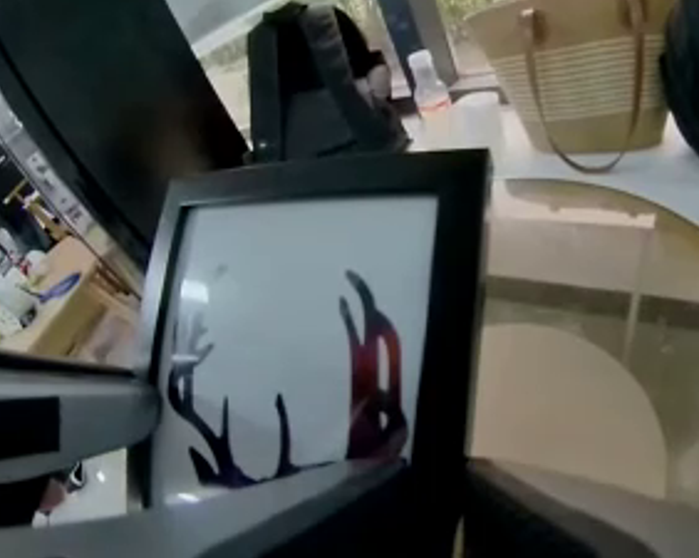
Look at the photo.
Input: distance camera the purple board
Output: no purple board visible
